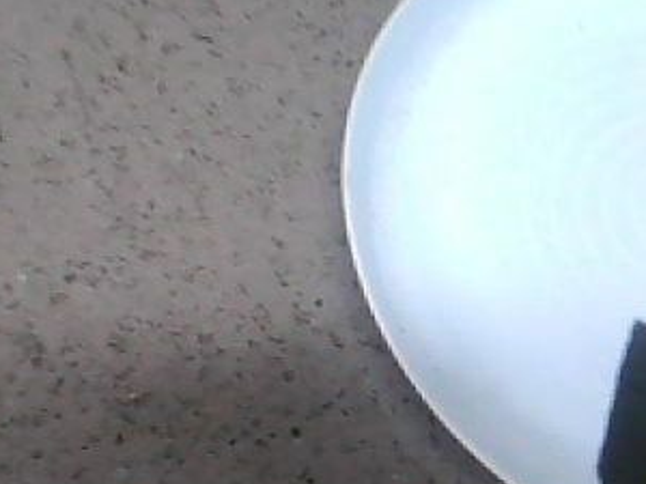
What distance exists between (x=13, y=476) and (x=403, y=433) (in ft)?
0.29

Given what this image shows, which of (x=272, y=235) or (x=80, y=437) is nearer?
(x=80, y=437)

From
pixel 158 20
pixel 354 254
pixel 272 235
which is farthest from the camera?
pixel 158 20

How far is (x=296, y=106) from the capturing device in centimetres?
28.5

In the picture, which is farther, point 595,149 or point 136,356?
point 595,149

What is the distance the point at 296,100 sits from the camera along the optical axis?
28.6 cm

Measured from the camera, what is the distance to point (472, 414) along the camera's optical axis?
245 millimetres

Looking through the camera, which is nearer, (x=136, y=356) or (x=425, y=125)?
(x=136, y=356)

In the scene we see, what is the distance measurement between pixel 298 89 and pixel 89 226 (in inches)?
2.68

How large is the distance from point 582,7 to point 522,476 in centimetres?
13.8

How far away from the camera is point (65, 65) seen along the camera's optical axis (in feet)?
0.94

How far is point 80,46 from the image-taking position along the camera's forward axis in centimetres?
28.8

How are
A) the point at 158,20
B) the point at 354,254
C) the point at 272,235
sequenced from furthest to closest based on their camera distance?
the point at 158,20
the point at 272,235
the point at 354,254

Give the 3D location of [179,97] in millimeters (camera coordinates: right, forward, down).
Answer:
(-39, 283, -39)

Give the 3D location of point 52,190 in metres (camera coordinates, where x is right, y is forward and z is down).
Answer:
(-0.070, 0.270, -0.013)

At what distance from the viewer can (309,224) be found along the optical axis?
0.27m

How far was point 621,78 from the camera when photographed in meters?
0.29

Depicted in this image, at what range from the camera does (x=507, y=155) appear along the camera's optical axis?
0.28 metres

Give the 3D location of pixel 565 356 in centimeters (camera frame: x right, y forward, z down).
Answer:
(5.8, 26.0, 2.7)

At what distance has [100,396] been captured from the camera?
0.25m

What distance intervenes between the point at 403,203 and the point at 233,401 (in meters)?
0.07

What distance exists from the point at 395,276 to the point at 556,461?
0.06 metres

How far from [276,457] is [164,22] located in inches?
4.92
